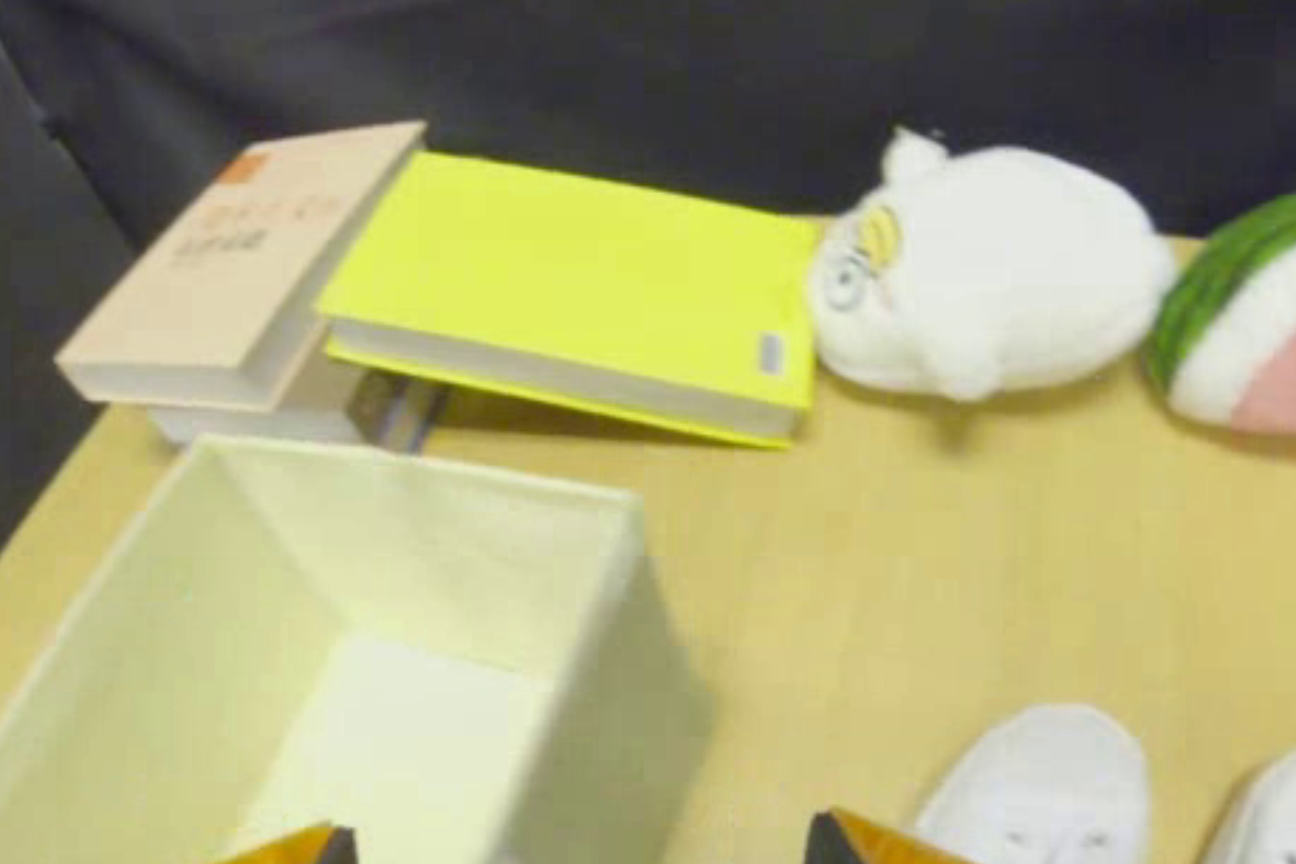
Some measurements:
Prompt: After the wrist spins the camera 360 degrees about its viewing axis, where does the white plush toy appear, right or left?
Response: Right.

Prompt: If the camera image were flipped horizontally, on which side of the yellow book would the white plush toy appear, left or right?
Response: Left.

Prompt: Which side of the storage box at (x=360, y=645) would you tap to send it away from the middle of the picture, left or right?
Response: Right.

